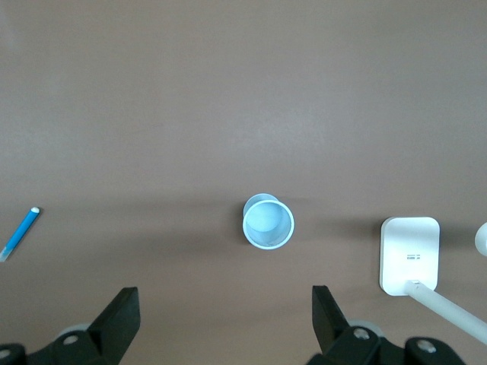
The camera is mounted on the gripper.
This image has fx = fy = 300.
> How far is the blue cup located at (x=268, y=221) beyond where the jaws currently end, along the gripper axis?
0.427 m.
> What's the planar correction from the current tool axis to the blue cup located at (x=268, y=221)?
Right: 0.061 m, down: 0.067 m.
